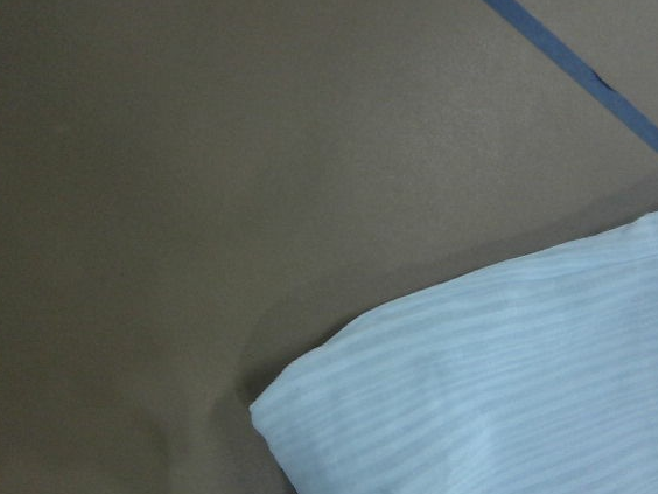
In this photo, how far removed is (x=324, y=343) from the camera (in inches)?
7.01

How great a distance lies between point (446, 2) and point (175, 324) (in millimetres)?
156

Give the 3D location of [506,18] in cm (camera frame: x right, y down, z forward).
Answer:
(7.1, -9.1, 22.0)

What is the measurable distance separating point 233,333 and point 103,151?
7.0cm

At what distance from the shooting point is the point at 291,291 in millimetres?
184

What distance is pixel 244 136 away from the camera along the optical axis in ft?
0.594

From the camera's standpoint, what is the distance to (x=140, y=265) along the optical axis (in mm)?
168

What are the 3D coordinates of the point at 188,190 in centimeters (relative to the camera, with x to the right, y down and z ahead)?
(-4.5, -1.8, 17.4)

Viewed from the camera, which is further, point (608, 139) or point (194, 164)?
point (608, 139)

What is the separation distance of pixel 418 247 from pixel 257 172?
0.066 meters

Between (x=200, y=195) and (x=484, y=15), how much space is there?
0.439 ft

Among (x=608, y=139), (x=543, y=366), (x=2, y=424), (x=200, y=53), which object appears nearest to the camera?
(x=2, y=424)

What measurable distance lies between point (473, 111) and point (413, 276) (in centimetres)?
6.9

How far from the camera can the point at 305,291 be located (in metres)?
0.186

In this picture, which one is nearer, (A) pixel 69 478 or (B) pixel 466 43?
(A) pixel 69 478

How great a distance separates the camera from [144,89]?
171mm

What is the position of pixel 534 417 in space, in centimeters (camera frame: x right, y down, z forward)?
(7.8, 6.5, 20.6)

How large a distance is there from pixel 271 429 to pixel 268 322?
0.034m

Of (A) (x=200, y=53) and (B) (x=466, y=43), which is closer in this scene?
(A) (x=200, y=53)

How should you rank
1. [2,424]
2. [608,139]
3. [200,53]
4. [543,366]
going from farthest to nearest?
[608,139], [543,366], [200,53], [2,424]

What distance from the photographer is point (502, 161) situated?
0.712ft

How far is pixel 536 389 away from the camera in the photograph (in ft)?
0.678

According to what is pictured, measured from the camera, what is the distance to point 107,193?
0.543ft
